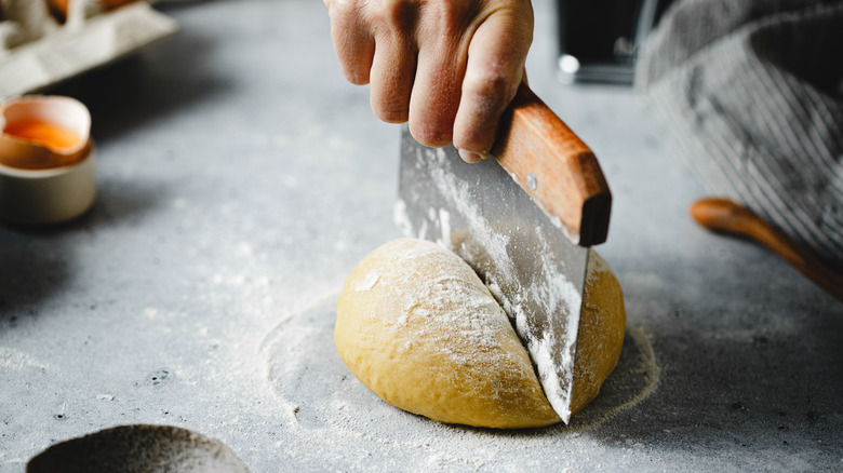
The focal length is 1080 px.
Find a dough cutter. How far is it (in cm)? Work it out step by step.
Location: (518, 227)
Edge pixels: (502, 120), (570, 415)
Size in pixels = √((570 - 502)² + (415 - 120)²) = 303 px
Real size ≈ 11.0 cm
Distance = focal length · real size / size in pixels = 1080 · 11.0 / 303 = 39.2 cm
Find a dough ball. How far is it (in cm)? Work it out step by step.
Location: (462, 338)
Edge pixels: (338, 316), (613, 366)
Size in pixels = √((613 - 338)² + (366 - 316)²) = 280 px
Real size ≈ 10.5 cm
Distance = focal length · real size / size in pixels = 1080 · 10.5 / 280 = 40.5 cm
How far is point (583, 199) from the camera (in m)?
0.344
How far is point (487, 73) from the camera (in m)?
0.367
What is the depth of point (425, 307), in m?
0.405
